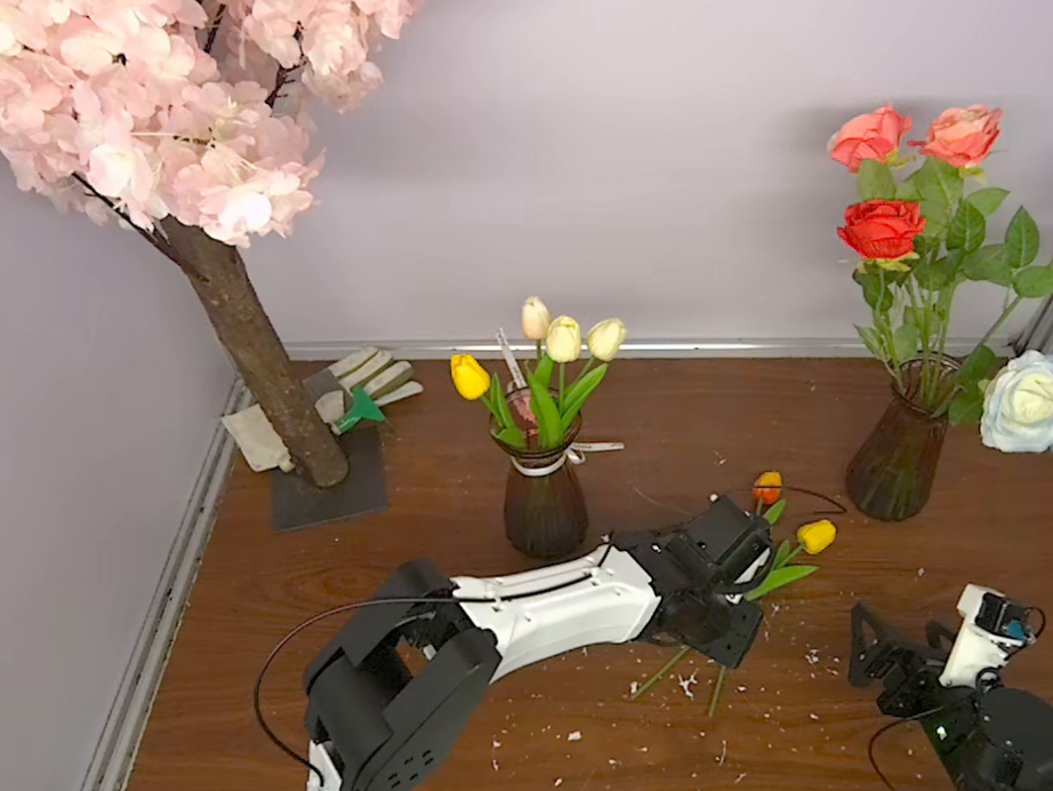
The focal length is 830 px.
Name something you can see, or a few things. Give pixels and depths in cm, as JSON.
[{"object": "white rose large", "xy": [1026, 405], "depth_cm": 70.5}, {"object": "right purple glass vase", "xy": [891, 471], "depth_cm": 97.8}]
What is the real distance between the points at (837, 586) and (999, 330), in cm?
34.1
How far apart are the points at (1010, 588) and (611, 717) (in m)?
0.50
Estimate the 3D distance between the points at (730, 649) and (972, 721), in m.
0.23
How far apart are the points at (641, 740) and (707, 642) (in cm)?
14.8
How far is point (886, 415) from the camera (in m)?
0.97
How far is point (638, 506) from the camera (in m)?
1.07
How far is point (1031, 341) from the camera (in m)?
1.23
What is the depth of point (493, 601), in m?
0.54
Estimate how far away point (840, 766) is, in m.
0.86
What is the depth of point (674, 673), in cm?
91.3
